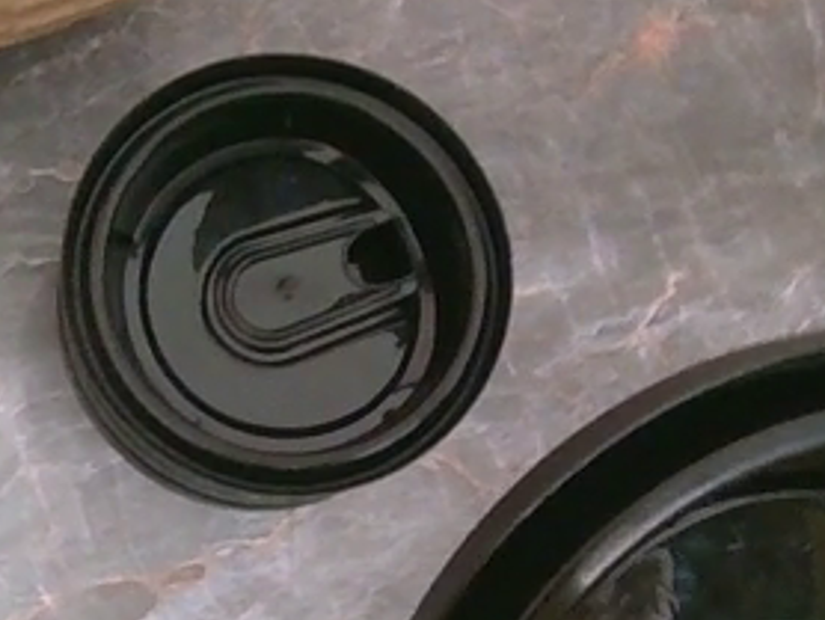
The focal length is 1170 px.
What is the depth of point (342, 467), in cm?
23.0
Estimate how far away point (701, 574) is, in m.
0.111
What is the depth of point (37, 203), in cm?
27.5
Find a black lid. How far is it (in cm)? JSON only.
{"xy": [286, 280], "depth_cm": 24.9}
